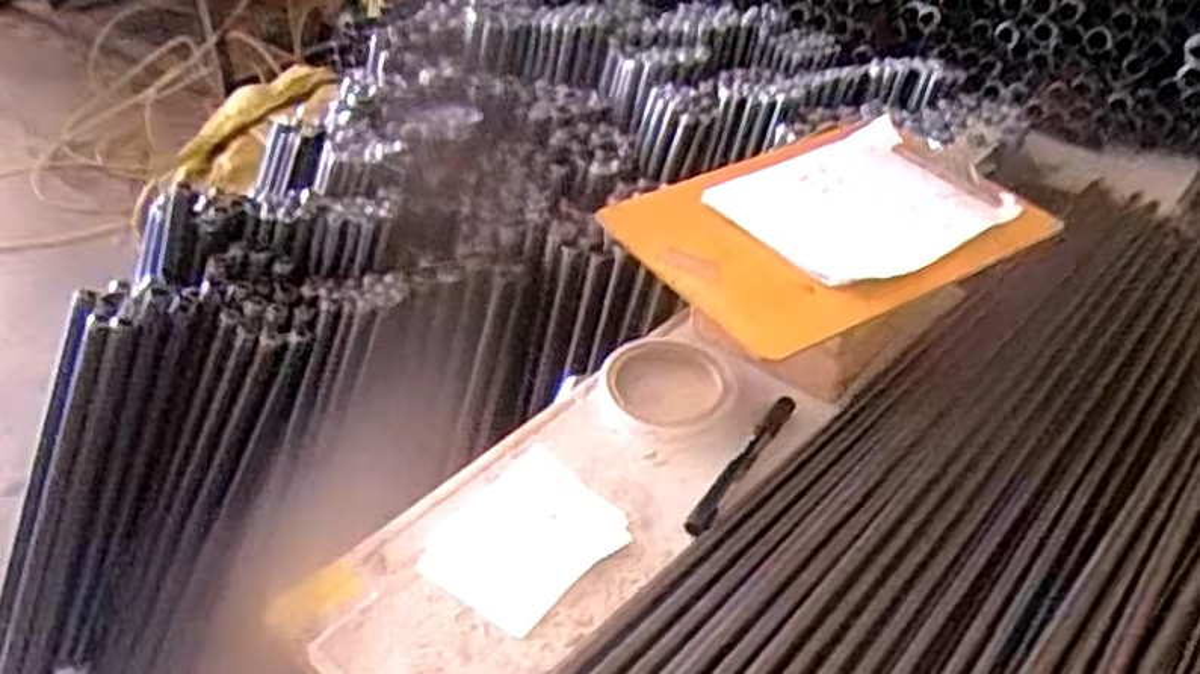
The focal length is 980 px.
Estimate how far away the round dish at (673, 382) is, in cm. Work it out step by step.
Endpoints: (604, 381), (728, 381)
Physical span ~ 9.0 cm
Apparent span = 728 - 604 = 124 px
Depth = focal length * physical span / apparent span = 980 * 9.0 / 124 = 71.1 cm
